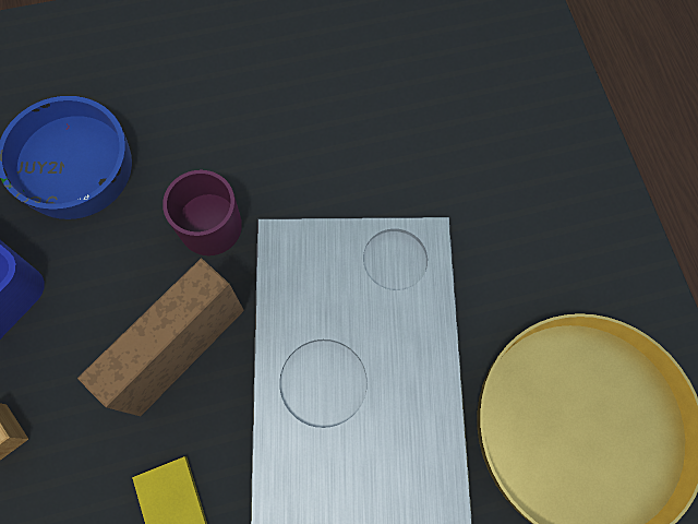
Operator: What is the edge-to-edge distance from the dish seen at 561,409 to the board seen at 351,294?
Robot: 0.6cm.
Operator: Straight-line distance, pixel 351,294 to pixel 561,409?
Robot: 11.7cm.
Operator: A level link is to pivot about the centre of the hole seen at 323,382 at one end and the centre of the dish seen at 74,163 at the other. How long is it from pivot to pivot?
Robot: 18.0cm.
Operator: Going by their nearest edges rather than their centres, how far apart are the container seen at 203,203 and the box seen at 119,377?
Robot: 1.8cm.
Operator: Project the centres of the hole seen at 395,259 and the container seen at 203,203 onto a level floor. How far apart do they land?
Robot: 9.9cm.
